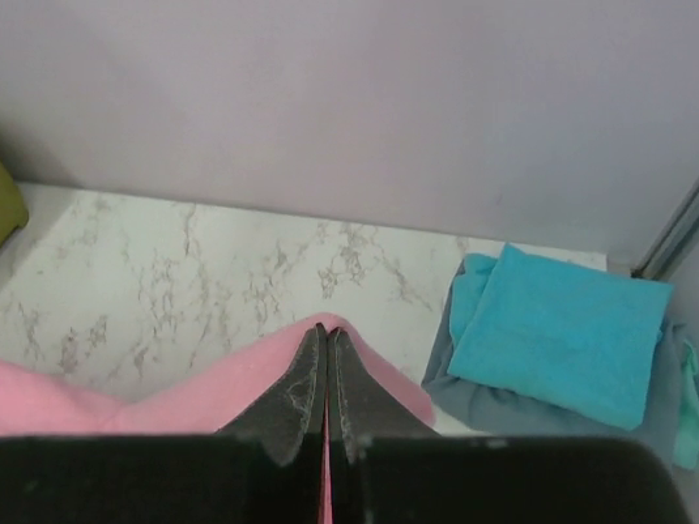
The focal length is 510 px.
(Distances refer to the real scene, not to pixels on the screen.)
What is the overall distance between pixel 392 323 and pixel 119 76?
0.48m

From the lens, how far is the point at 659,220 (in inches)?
25.48

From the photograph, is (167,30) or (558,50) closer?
(558,50)

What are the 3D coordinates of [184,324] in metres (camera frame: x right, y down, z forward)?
(-0.225, 0.086, 0.691)

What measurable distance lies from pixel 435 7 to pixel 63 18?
43.6 centimetres

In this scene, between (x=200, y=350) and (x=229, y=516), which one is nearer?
(x=229, y=516)

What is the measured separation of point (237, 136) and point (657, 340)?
1.825ft

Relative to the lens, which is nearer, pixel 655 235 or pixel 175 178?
pixel 655 235

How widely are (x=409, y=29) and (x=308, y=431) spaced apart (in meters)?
0.52

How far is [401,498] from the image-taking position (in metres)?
0.03

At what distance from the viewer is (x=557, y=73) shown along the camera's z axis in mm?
524

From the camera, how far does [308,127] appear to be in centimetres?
65.0

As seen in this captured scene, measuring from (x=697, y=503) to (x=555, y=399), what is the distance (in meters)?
0.18

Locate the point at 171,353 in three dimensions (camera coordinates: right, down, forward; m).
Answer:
(-0.235, 0.121, 0.666)

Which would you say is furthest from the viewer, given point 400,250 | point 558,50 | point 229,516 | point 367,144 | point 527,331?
point 400,250

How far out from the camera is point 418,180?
0.68 m

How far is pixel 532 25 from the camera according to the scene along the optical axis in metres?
0.49

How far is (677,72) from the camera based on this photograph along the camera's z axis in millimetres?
498

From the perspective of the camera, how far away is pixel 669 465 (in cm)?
51.1

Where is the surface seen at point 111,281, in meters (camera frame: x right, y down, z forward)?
(-0.351, 0.029, 0.742)

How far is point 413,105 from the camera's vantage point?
1.934ft

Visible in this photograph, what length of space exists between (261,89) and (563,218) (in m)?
0.42

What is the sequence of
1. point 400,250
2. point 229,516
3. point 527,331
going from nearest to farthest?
point 229,516
point 527,331
point 400,250
